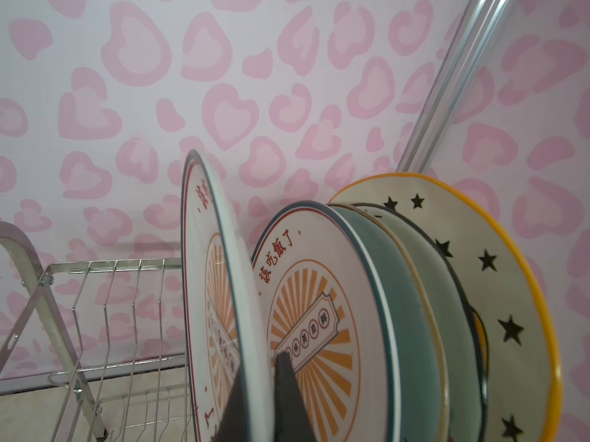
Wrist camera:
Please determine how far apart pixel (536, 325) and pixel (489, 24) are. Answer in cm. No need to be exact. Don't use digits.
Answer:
thirty-six centimetres
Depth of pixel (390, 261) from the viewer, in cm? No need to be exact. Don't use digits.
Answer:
fourteen centimetres
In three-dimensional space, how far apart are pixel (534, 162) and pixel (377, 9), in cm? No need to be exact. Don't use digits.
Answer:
twenty-five centimetres
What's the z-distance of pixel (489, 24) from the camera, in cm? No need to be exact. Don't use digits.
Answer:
thirty-five centimetres
